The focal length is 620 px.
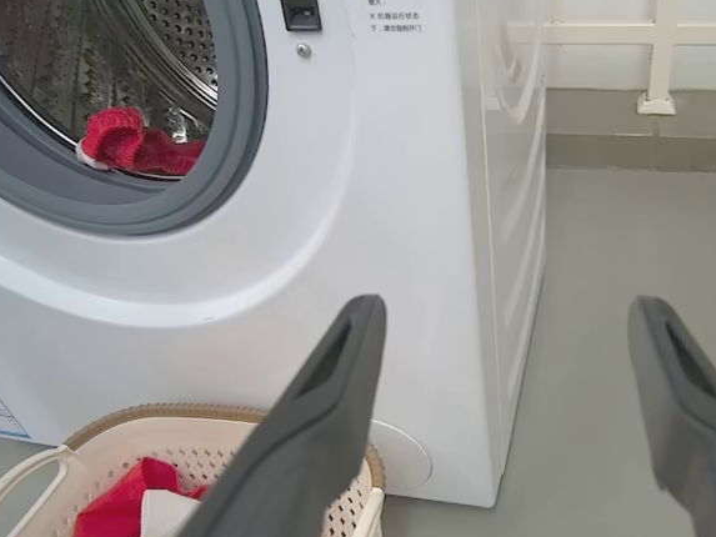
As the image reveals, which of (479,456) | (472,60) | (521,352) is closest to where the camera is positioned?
(472,60)

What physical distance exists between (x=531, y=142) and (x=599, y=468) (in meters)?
0.367

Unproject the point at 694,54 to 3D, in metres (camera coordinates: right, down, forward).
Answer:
(0.715, -0.465, 1.205)

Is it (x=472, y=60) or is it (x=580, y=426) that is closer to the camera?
(x=472, y=60)

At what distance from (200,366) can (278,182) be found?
20.9 centimetres

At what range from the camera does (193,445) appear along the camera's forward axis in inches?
24.41

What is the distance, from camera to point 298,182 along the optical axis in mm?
455

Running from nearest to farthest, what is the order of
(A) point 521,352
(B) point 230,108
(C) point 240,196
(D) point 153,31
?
(B) point 230,108
(C) point 240,196
(A) point 521,352
(D) point 153,31

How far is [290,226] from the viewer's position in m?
0.479

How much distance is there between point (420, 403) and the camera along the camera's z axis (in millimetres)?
521

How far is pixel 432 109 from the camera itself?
14.43 inches

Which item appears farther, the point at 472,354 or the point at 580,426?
the point at 580,426

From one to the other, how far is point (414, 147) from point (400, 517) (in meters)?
0.401

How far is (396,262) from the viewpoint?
0.443 meters

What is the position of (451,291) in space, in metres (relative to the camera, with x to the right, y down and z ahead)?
(0.067, 0.018, 0.441)

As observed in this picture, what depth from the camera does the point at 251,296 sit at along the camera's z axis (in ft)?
1.708

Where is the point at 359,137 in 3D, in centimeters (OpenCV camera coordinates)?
(0.1, -8.2, 39.6)

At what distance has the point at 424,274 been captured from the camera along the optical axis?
44.0 centimetres

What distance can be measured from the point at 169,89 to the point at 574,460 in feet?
2.369

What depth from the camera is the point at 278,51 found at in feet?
1.332

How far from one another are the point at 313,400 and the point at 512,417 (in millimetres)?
623

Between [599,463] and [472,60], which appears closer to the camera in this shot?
[472,60]

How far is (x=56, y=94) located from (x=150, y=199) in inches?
13.70
